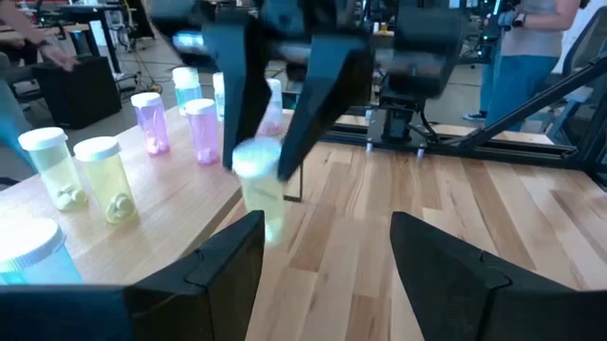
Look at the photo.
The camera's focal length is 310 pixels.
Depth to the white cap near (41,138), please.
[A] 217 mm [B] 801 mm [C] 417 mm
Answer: [A] 217 mm
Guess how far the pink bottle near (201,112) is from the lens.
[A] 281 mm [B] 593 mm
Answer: [A] 281 mm
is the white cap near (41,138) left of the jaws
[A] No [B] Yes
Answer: [B] Yes
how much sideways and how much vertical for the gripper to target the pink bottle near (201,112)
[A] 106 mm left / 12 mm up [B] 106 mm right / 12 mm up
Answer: [A] 106 mm left / 12 mm up
